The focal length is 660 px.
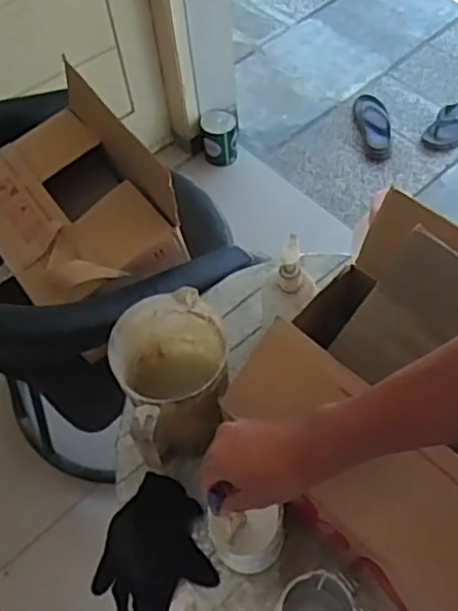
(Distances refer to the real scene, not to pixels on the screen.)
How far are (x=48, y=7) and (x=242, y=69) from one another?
0.944 meters

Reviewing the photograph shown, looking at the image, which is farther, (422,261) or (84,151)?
(84,151)

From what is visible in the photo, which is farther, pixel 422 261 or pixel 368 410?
pixel 422 261

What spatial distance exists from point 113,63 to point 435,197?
1.004 m

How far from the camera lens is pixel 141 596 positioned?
86.4 cm

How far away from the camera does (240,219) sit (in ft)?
6.572

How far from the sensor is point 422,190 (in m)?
1.988

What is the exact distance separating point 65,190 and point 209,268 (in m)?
0.298

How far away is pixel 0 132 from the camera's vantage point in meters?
1.223

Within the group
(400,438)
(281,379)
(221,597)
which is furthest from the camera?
(221,597)

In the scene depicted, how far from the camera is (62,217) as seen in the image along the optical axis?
1103 mm

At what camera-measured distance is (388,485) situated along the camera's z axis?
0.619m

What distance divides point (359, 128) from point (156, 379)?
151.2 centimetres

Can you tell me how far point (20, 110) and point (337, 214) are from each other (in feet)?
3.337

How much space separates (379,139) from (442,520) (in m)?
1.630

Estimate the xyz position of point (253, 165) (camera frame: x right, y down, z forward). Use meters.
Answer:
(0.078, -0.439, 2.048)

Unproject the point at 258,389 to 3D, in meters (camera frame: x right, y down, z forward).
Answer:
(0.033, 0.089, 0.719)

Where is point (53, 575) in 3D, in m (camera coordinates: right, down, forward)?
(-0.356, 0.545, 1.429)

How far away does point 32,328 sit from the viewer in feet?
3.010

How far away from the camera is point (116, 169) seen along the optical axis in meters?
1.191

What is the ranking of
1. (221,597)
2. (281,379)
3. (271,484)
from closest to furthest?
(271,484)
(281,379)
(221,597)

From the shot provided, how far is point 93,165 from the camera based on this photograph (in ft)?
3.848

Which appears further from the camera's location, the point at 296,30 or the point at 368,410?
the point at 296,30
